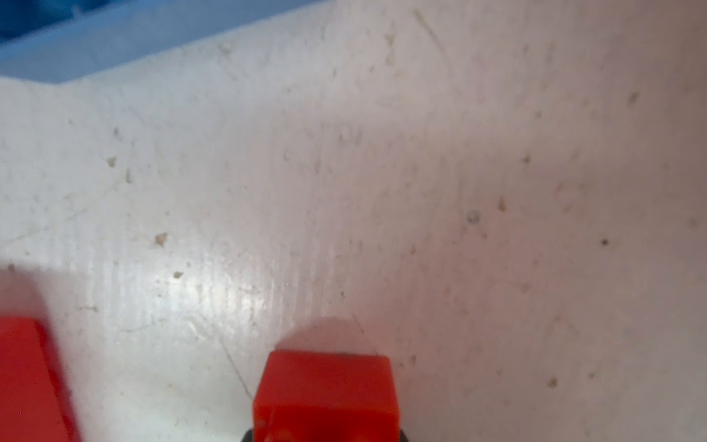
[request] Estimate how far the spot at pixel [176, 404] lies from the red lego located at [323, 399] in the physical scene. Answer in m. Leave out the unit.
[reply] 0.053
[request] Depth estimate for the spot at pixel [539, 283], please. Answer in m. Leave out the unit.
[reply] 0.083
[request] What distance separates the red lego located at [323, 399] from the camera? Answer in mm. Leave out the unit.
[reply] 71
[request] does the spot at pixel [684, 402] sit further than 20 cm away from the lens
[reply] no
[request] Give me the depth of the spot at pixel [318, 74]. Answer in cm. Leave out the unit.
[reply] 7.4
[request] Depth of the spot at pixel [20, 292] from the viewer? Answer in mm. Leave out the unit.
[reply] 87
